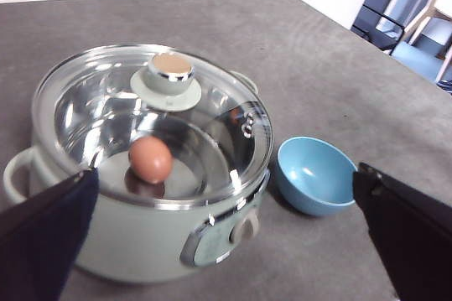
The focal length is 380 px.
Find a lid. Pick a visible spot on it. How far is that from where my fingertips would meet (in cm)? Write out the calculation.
Where the fingertips would meet: at (227, 177), depth ≈ 13.3 cm
Lid: at (116, 95), depth ≈ 44.9 cm
Ahead = object depth - fingertip depth = 44.9 - 13.3 = 31.6 cm
Right of the fingertips ≈ -13.1 cm
Down from the fingertips ≈ -3.3 cm
Total distance = √(ahead² + right² + down²) = √(31.6² + (-13.1)² + (-3.3)²) = 34.4 cm
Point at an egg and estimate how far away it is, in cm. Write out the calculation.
Location: (149, 154)
Edge pixels: (140, 139), (161, 181)
Span in the image = √((161 - 140)² + (181 - 139)²) = 47 px
Actual span ≈ 5.3 cm
Depth = focal length · actual span / span in the image = 380 · 5.3 / 47 = 42.9 cm
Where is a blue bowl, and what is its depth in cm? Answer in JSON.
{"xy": [314, 179], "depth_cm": 54.4}
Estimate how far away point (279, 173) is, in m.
0.49
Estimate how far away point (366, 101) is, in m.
0.79
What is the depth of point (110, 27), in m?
0.76
